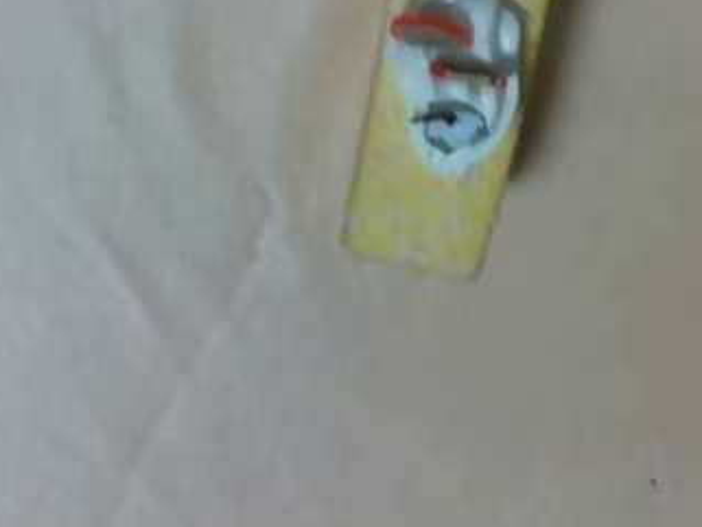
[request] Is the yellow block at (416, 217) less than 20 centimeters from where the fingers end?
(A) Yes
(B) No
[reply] A
